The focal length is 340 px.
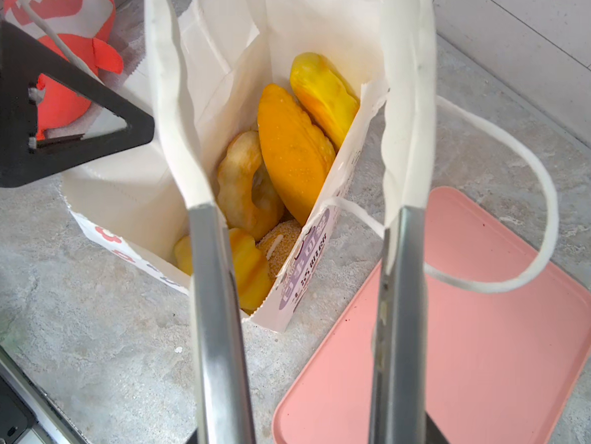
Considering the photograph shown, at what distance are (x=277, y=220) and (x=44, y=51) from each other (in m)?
0.24

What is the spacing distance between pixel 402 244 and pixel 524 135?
1.790 feet

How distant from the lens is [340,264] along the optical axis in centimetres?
44.1

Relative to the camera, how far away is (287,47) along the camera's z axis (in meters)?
0.30

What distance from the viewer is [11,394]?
1.298ft

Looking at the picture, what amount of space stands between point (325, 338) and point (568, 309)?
0.32 metres

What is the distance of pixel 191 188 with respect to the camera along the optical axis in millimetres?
79

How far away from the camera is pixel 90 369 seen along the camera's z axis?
41.0 centimetres

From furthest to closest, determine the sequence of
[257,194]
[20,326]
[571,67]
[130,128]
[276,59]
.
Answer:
1. [571,67]
2. [20,326]
3. [257,194]
4. [276,59]
5. [130,128]

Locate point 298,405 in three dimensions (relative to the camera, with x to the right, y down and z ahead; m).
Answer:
(0.004, 0.200, 0.393)

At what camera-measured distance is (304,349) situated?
41.3cm

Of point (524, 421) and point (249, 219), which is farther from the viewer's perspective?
point (524, 421)

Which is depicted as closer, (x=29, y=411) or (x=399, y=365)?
(x=399, y=365)

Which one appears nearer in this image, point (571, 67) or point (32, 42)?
point (32, 42)

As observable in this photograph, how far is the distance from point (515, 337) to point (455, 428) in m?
0.13

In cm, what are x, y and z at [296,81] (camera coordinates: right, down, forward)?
(0.1, -11.1, 29.0)

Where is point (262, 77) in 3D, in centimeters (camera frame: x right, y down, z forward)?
(-2.9, -12.1, 30.9)

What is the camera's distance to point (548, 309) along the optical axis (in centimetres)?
42.0

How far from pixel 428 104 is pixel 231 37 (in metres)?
0.21

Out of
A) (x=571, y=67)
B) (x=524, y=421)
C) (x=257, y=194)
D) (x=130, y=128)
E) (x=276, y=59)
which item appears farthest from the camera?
(x=571, y=67)

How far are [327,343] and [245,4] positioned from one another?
13.25 inches

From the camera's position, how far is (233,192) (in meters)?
0.31

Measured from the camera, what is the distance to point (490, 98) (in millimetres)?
512
